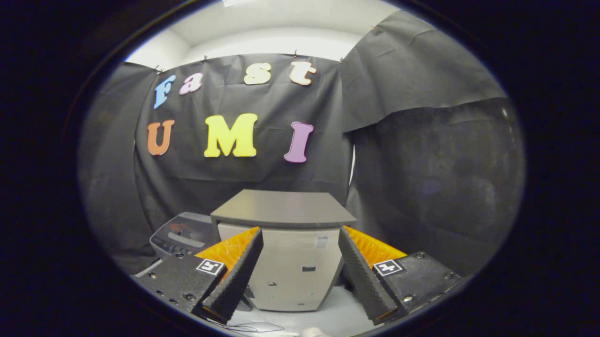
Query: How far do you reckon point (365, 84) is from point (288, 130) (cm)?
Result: 51.3 cm
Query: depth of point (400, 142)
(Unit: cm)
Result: 49.5 cm
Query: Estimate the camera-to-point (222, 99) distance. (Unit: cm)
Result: 69.2 cm
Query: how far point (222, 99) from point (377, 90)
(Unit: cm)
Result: 82.6 cm
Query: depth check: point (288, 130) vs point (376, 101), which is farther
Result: point (288, 130)
